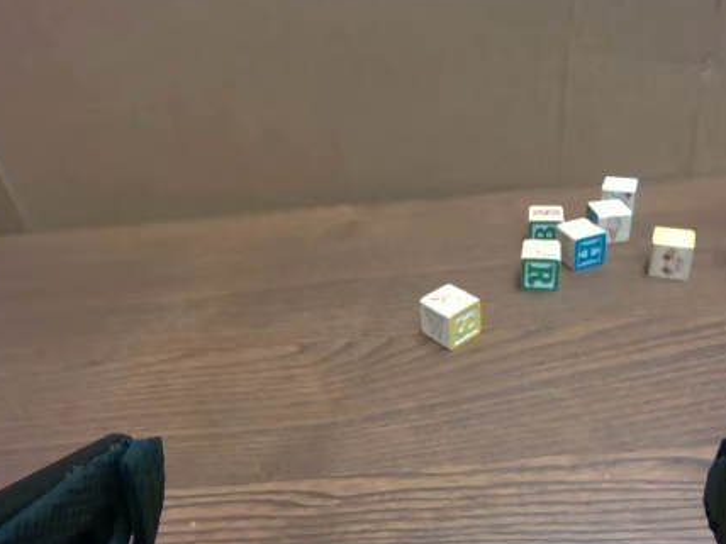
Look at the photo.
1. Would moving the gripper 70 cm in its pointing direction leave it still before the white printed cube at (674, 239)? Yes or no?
no
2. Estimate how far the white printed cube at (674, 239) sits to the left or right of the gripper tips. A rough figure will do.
8 in to the right
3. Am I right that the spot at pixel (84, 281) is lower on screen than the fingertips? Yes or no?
no
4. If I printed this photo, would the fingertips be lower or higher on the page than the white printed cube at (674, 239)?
lower
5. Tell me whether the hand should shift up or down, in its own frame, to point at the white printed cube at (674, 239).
down
